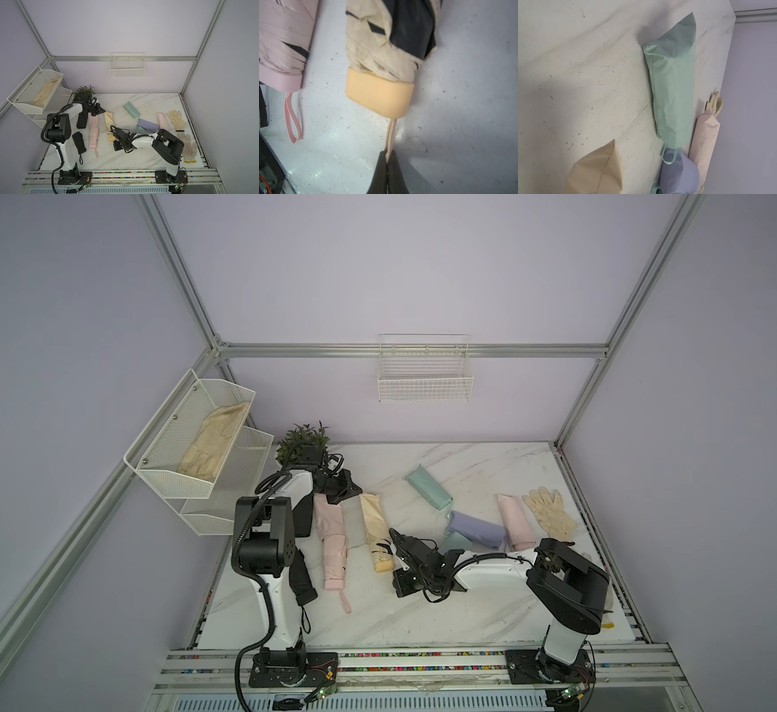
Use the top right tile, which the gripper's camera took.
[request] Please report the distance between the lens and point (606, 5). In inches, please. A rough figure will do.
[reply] ~7in
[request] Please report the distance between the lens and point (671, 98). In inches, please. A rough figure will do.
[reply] ~11in
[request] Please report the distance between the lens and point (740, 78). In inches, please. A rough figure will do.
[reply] ~31in
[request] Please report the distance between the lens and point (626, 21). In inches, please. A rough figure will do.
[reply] ~8in
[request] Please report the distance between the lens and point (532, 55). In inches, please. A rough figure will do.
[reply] ~5in
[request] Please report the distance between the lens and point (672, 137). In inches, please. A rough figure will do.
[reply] ~13in
